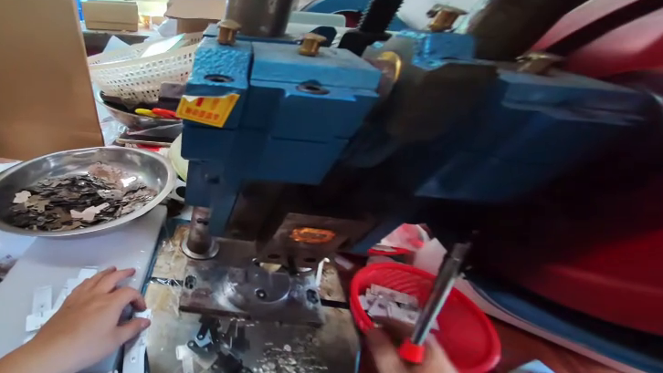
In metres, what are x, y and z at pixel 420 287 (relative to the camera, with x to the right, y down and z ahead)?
(0.130, 0.223, 0.602)

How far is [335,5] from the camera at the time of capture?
2.650 ft

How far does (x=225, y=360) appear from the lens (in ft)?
1.024

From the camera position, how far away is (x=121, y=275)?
29.7cm

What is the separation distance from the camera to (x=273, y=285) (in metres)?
0.352

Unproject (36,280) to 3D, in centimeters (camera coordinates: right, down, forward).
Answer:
(-36.0, 17.2, 25.7)

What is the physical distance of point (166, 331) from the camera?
30.1cm

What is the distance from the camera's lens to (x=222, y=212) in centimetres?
23.8

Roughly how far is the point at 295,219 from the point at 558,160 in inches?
4.94

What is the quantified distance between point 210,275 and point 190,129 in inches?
13.29

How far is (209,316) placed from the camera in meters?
0.342

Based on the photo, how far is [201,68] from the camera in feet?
0.362

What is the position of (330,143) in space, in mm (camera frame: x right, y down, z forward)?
(-1, -26, 145)

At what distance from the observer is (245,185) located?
21.3 centimetres

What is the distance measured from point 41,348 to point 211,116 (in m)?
0.308
